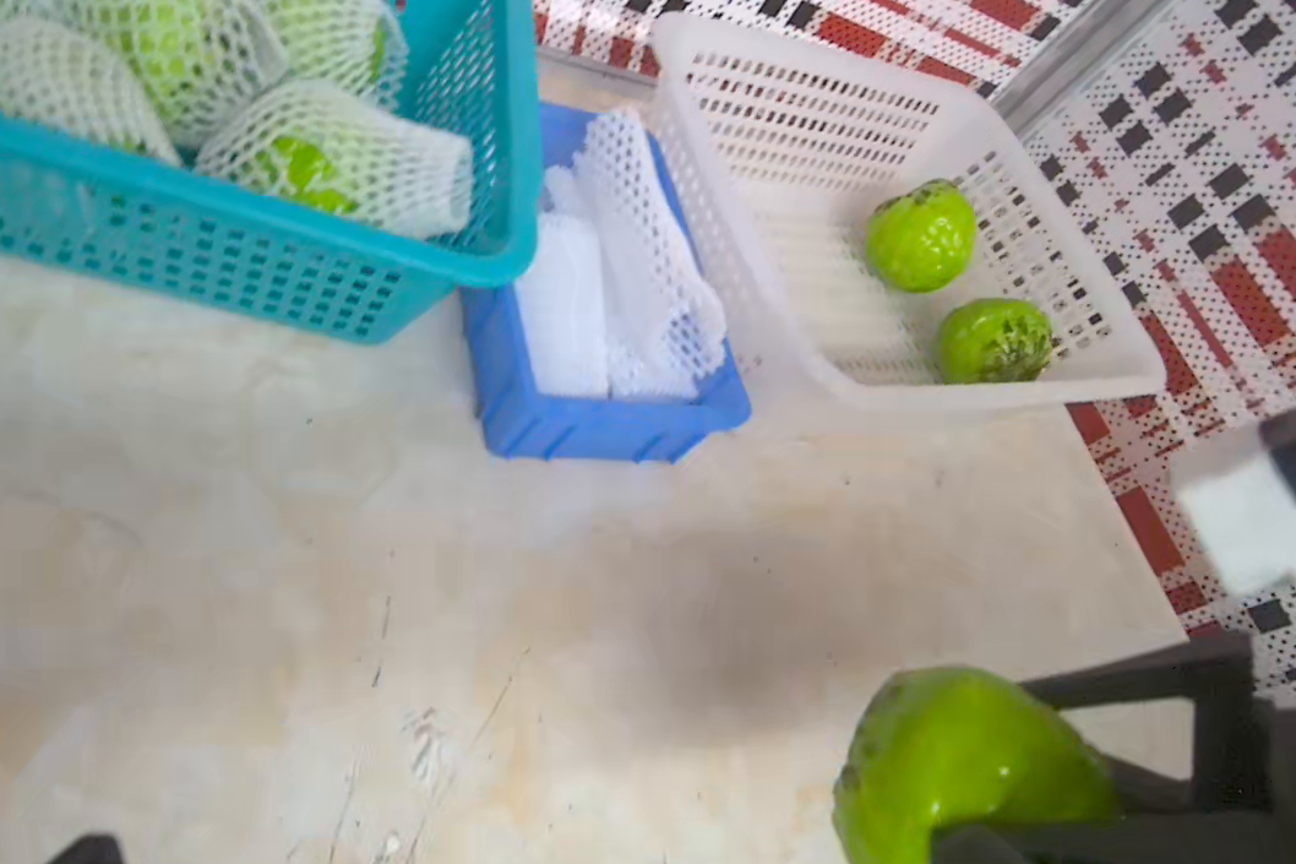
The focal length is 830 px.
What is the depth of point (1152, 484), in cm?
69.5
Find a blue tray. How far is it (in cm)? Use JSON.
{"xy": [610, 434], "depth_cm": 40.6}
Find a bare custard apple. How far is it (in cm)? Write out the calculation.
Pixel: (953, 784)
Endpoints: (837, 835), (1061, 716)
Span in pixels = √((1061 - 837)² + (835 - 716)²) = 254 px
Physical span ≈ 7.3 cm
Distance = focal length × physical span / span in pixels = 830 × 7.3 / 254 = 23.9 cm
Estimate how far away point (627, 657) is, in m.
0.39
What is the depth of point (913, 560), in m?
0.52
